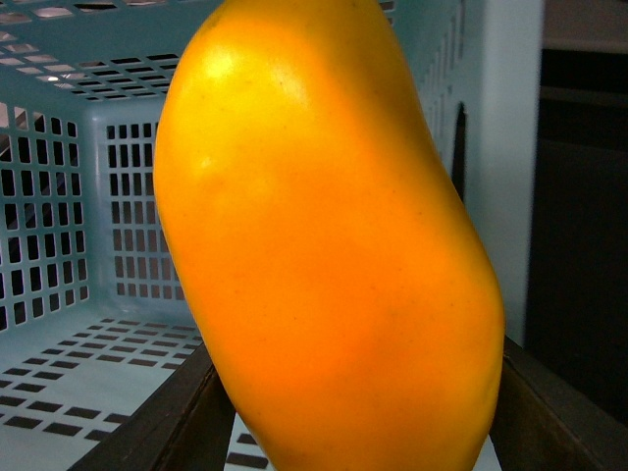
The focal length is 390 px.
Operator: How much more distant from the viewpoint is point [67, 61] than point [307, 143]?
Robot: 7.9 in
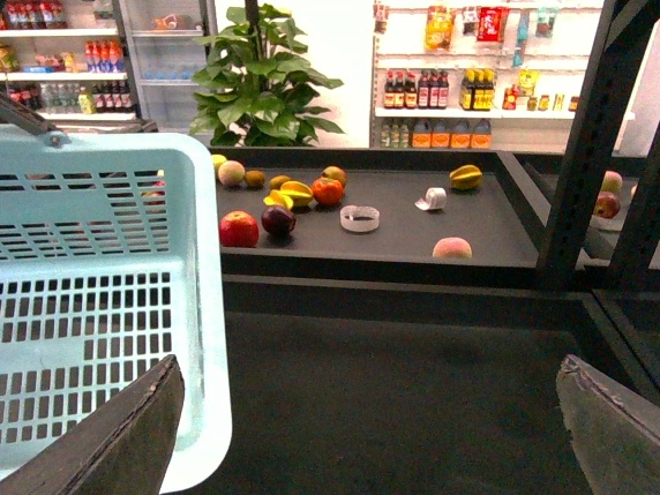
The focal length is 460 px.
Operator: How much more distant from the viewpoint is point [585, 126] than point [212, 289]?
Robot: 13.6 in
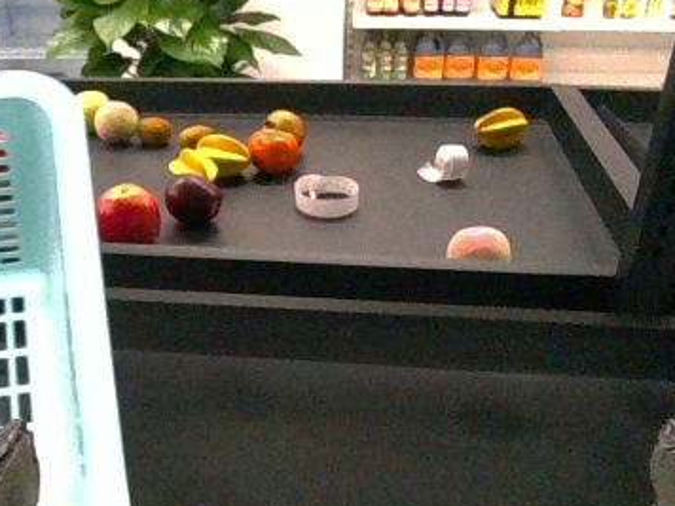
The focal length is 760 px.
Operator: How much more distant from the viewpoint is point [306, 442] than point [16, 393]?
Robot: 10.0 in
